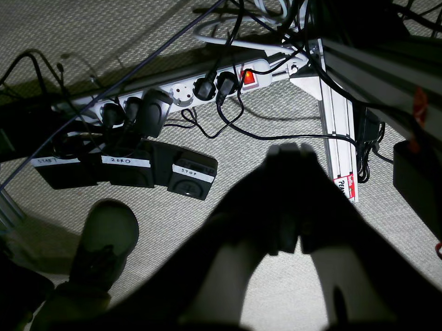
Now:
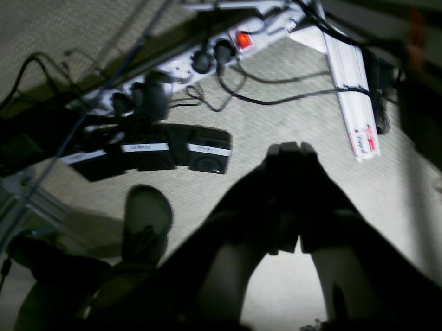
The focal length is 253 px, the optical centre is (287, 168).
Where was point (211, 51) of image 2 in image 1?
[214, 81]
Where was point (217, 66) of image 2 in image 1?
[217, 95]
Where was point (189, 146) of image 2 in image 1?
[172, 167]
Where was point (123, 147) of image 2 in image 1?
[101, 157]
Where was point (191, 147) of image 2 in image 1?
[174, 168]
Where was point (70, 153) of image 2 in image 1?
[42, 156]
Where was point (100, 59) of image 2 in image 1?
[97, 67]
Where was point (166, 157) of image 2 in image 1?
[145, 174]
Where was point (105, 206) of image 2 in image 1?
[63, 217]
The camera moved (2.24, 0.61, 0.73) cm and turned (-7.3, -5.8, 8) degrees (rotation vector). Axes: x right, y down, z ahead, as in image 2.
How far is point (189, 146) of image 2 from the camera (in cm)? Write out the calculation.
Same point in image 1: (172, 167)
Lens distortion: small
Corrected for the turn = (172, 167) rotated by (7.3, 5.8, -8) degrees = (200, 149)
Shift in x = 200 - 189 = 11 px
Pixels from centre = 200 - 287 = -87 px
Depth = (focal length * move right - pixels from centre * move ahead) / shift = (253 * 2.24 - (-87) * 0.73) / 11 = (566.72 - (-63.51)) / 11 = 630.23 / 11 = 57.3 cm
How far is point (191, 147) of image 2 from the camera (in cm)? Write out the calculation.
Same point in image 1: (174, 168)
Lens distortion: small
Corrected for the turn = (174, 168) rotated by (7.3, 5.8, -8) degrees = (202, 150)
Shift in x = 202 - 191 = 11 px
Pixels from centre = 202 - 287 = -85 px
Depth = (focal length * move right - pixels from centre * move ahead) / shift = (253 * 2.24 - (-85) * 0.73) / 11 = (566.72 - (-62.05)) / 11 = 628.77 / 11 = 57.2 cm
